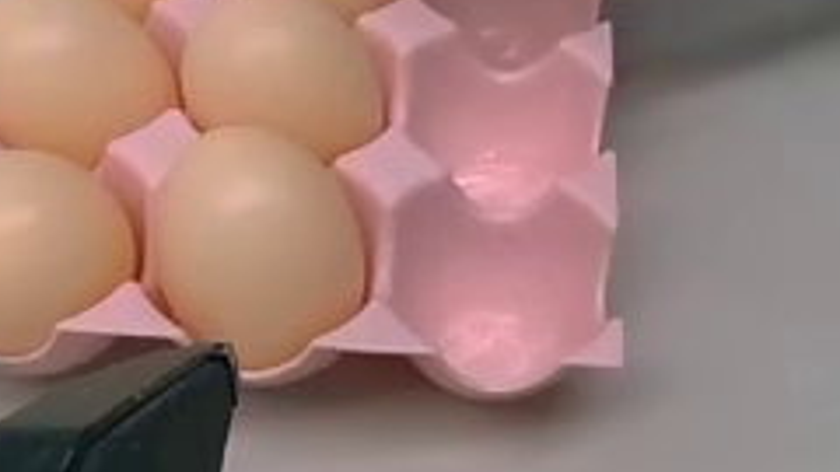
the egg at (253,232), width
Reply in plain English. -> From the image, the width of the egg at (253,232) is estimated at 3.7 cm.
